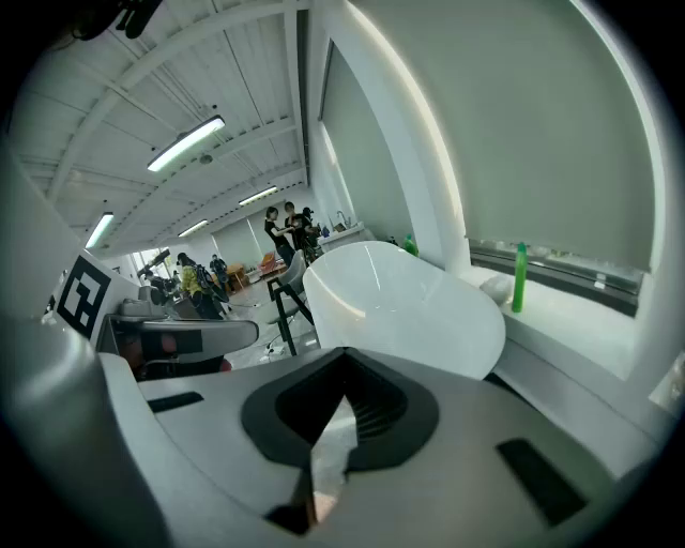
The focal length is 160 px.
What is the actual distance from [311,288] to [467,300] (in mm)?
803

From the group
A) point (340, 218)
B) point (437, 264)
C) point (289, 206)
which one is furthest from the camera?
point (289, 206)

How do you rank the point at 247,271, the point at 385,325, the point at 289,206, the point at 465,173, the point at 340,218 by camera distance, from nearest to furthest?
the point at 465,173, the point at 385,325, the point at 340,218, the point at 289,206, the point at 247,271

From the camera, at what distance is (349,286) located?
126.8 cm

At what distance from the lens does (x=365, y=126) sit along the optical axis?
110.7 centimetres

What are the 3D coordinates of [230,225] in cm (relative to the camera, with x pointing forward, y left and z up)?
(443.9, 364.2, 147.4)

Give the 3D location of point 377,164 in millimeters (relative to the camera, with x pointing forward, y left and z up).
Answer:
(1224, -277, 918)

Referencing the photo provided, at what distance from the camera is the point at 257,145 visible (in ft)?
7.381

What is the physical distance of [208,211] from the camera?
3.669m

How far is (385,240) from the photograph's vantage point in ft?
5.371

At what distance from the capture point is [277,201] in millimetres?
4525

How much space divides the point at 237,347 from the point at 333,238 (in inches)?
59.11

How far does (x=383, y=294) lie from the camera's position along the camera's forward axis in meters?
1.201

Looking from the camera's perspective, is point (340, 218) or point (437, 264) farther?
point (340, 218)

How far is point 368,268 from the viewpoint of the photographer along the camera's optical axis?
1.266 metres

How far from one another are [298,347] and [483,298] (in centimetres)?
154.7

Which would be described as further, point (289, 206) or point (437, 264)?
point (289, 206)

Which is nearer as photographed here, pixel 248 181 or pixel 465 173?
pixel 465 173

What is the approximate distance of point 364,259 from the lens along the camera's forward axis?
1.285 m

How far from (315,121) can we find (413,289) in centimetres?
264.4

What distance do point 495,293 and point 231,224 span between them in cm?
596.7

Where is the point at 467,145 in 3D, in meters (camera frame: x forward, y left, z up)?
(0.469, -0.506, 0.523)

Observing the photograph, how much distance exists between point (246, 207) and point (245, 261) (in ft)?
5.689
